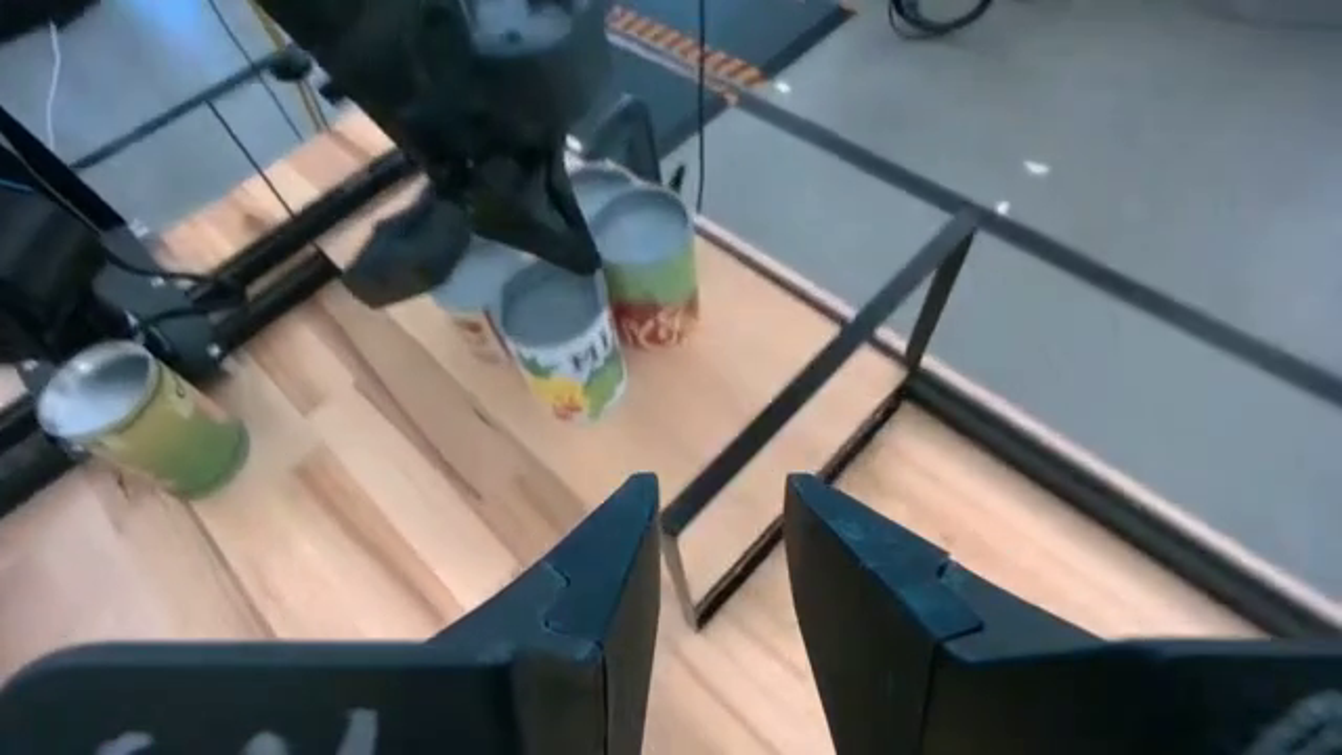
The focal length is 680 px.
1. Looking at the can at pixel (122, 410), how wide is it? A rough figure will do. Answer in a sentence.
Side to side, the width of the can at pixel (122, 410) is about 68 millimetres.
